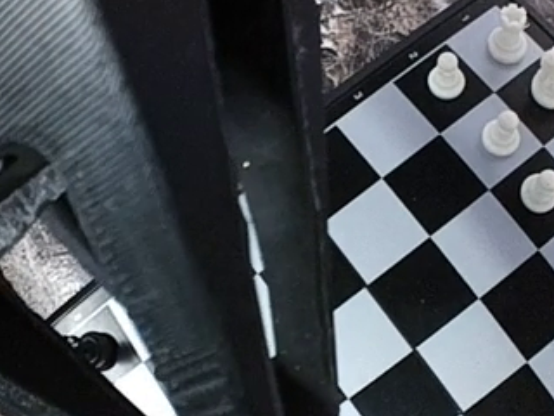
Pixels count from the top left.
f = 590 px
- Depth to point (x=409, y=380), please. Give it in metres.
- Around 0.219 metres.
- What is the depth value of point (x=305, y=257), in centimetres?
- Maybe 9.5 centimetres.
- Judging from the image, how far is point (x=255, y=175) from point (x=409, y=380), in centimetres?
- ~15.3 centimetres
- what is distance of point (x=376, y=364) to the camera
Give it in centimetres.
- The camera is 22.4 centimetres from point (x=376, y=364).
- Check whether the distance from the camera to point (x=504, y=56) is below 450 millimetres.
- Yes
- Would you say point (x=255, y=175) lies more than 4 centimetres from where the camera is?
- Yes
